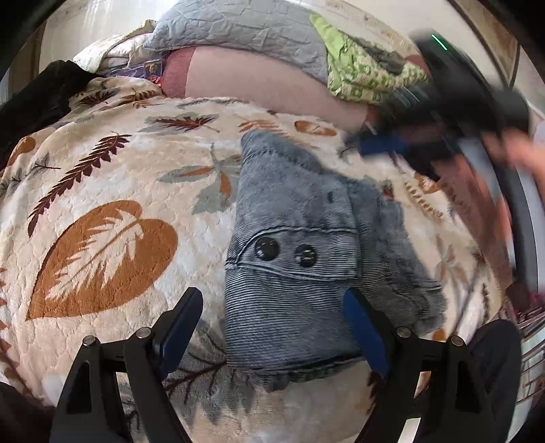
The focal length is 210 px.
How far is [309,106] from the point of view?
57.2 cm

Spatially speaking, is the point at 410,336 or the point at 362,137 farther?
the point at 362,137

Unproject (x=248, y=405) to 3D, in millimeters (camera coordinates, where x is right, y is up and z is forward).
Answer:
(-14, -106, 98)

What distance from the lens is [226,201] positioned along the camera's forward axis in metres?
0.21

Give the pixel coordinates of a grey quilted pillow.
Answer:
(238, 30)

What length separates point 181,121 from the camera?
324 millimetres

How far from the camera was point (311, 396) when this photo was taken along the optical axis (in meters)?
0.11

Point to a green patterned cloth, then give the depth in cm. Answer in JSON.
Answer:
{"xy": [360, 75], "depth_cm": 42.6}

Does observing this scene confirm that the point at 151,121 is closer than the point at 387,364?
No

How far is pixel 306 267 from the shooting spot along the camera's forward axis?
12.2 cm

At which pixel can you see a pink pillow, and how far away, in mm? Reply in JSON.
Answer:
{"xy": [258, 81], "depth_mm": 501}

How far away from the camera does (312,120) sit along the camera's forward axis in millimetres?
548

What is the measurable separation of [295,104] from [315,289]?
628mm

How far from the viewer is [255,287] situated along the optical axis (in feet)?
0.38

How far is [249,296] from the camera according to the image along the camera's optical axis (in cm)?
11.2

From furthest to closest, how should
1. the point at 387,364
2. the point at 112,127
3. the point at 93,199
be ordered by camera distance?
the point at 112,127 → the point at 93,199 → the point at 387,364

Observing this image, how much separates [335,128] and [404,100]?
20.42 inches

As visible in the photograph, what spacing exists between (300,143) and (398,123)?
269mm

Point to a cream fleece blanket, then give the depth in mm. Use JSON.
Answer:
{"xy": [112, 190], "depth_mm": 175}

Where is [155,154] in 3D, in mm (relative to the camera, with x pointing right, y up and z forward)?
(-155, 107, 235)

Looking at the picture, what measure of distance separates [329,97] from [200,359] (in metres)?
0.72
